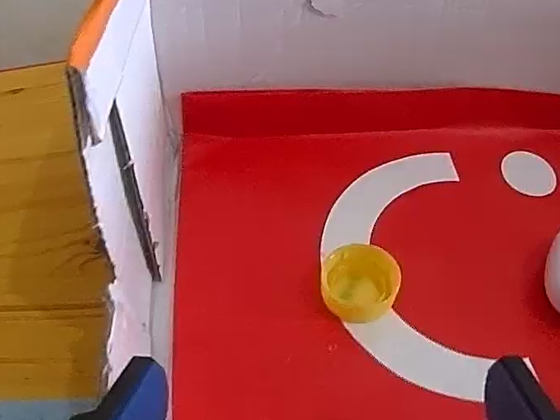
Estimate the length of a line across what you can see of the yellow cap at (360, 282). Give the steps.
Actual size ~ 3.1 cm
Endpoints: (360, 244), (360, 322)
Size in the image = 322 - 244 = 78 px
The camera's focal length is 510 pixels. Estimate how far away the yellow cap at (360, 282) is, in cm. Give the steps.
Depth = focal length * actual size / size in the image = 510 * 3.1 / 78 = 20.3 cm
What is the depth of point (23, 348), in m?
0.176
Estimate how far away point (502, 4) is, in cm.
22.0
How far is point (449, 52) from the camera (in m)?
0.237
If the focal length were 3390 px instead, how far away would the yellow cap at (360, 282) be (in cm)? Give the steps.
Depth = focal length * actual size / size in the image = 3390 * 3.1 / 78 = 134.7 cm
